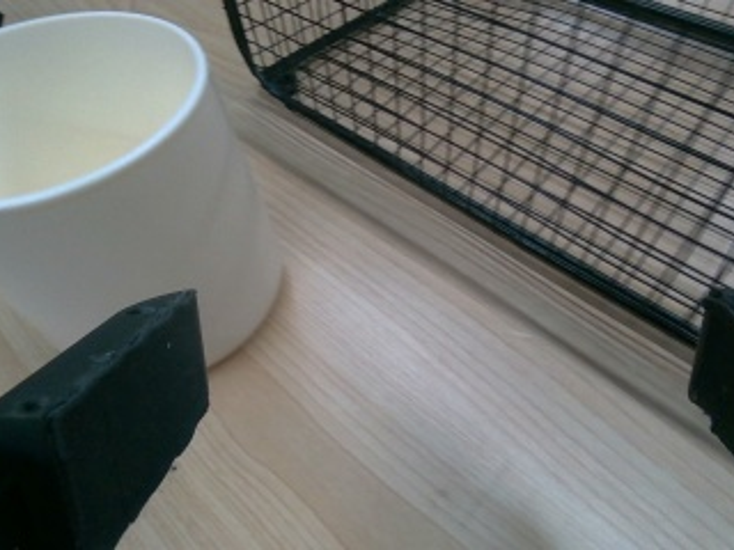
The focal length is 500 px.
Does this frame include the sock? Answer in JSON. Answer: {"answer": false}
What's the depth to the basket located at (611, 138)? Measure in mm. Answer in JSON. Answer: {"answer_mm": 232}
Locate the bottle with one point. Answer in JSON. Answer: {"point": null}
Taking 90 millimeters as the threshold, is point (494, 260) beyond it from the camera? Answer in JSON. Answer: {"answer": true}
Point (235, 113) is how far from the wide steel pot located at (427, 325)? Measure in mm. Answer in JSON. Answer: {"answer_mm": null}
